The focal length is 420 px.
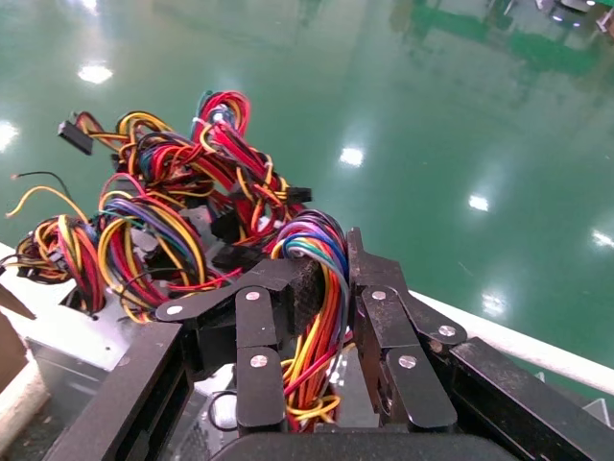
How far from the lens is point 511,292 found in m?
1.614

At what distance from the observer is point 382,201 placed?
6.052 ft

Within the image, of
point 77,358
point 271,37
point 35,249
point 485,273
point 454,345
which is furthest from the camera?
point 271,37

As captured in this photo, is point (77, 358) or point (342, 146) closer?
point (77, 358)

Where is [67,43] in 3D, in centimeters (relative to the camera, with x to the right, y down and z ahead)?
(-123.7, -96.5, 216.0)

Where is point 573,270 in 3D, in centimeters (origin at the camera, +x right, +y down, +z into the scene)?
(112.4, 16.8, 174.8)

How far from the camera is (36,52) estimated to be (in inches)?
80.88

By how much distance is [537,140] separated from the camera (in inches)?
94.26

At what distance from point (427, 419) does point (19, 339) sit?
487mm

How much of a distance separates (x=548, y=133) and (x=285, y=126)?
1587 millimetres

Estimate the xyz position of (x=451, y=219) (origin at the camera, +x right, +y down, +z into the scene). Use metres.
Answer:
(0.633, -0.048, 1.830)

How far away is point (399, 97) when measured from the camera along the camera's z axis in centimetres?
245.5

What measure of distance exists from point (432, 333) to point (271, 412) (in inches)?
1.70

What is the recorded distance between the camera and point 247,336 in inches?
3.83

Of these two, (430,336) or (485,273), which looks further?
(485,273)

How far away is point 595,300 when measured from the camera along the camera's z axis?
1.652 metres

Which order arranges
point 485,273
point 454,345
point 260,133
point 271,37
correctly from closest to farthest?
point 454,345 < point 485,273 < point 260,133 < point 271,37

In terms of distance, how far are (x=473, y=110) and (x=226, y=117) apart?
2.454 metres

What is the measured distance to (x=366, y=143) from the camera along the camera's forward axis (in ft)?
6.925

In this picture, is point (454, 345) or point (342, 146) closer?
point (454, 345)

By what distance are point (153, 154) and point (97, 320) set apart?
12.5cm

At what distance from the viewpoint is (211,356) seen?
11.2cm

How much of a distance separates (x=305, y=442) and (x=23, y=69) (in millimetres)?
2428
